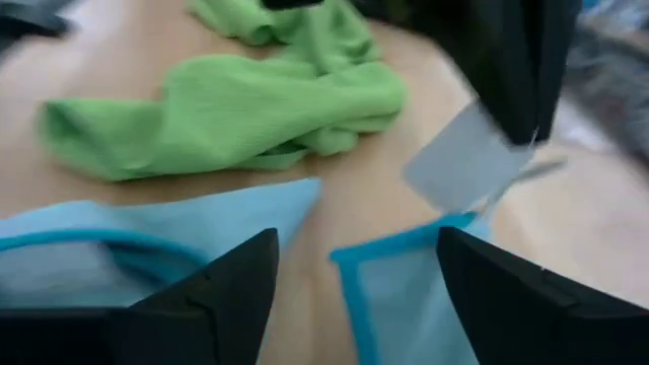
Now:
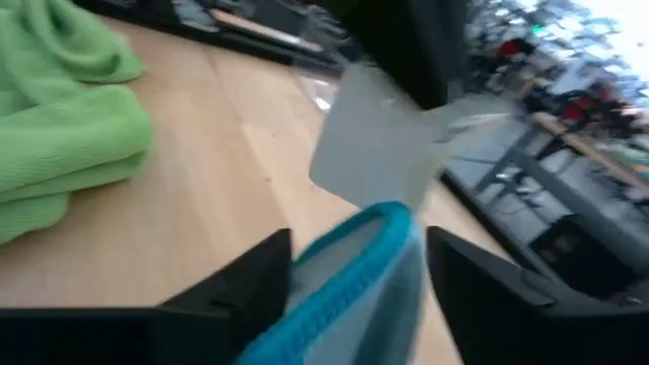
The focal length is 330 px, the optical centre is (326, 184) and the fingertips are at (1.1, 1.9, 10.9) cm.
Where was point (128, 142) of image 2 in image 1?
[390, 102]
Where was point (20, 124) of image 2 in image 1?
[323, 84]
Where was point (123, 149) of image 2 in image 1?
[387, 106]
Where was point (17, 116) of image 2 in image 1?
[320, 79]
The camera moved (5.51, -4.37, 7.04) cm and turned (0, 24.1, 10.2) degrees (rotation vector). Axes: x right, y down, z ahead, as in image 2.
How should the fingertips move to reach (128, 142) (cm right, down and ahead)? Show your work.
In image 1: (390, 102)
Lens distortion: small
With the camera's turn undone = (390, 102) rotated by (0, -24.1, -10.2) degrees = (234, 103)
Parallax in x = 234 - 128 = 106 px
Pixels from centre = 234 - 326 = -92 px
Depth = (focal length * move right - pixels from centre * move ahead) / parallax = (330 * 5.51 - (-92) * 7.04) / 106 = (1818.3 - (-647.68)) / 106 = 2465.98 / 106 = 23.3 cm
Right of the camera: about -14.2 cm
Down from the camera: about -3.0 cm
From the fingertips = (right, down, depth) - fingertips = (-14.2, -3.0, 23.3) - (1.1, 1.9, 10.9) = (-15.3, -4.9, 12.4) cm
Is that point where the fingertips would close? no
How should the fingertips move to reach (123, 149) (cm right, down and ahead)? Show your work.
In image 1: (387, 106)
Lens distortion: small
With the camera's turn undone = (387, 106) rotated by (0, -24.1, -10.2) degrees = (231, 107)
Parallax in x = 231 - 123 = 108 px
Pixels from centre = 231 - 326 = -95 px
Depth = (focal length * move right - pixels from centre * move ahead) / parallax = (330 * 5.51 - (-95) * 7.04) / 108 = (1818.3 - (-668.8)) / 108 = 2487.1 / 108 = 23.0 cm
Right of the camera: about -14.3 cm
Down from the camera: about -2.4 cm
From the fingertips = (right, down, depth) - fingertips = (-14.3, -2.4, 23.0) - (1.1, 1.9, 10.9) = (-15.4, -4.3, 12.1) cm
Is that point where the fingertips would close? no
